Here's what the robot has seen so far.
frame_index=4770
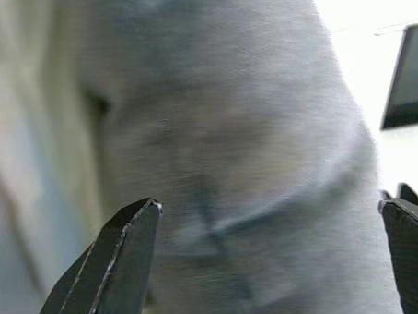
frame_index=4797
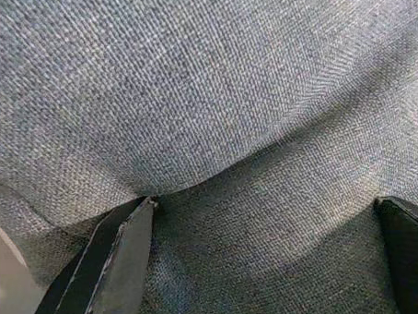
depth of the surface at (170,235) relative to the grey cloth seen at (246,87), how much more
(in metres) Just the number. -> 0.021
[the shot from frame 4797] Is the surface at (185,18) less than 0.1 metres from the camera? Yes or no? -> yes
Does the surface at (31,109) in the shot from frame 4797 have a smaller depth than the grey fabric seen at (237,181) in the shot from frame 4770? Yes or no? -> yes
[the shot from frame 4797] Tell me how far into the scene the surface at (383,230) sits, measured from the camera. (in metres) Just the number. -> 0.098
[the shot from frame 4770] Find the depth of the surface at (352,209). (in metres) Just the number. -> 0.110
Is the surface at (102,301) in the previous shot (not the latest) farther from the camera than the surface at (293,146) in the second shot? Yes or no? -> no
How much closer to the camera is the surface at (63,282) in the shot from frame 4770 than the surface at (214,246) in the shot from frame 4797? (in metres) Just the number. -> 0.024
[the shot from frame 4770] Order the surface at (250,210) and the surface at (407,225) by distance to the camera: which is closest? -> surface at (407,225)
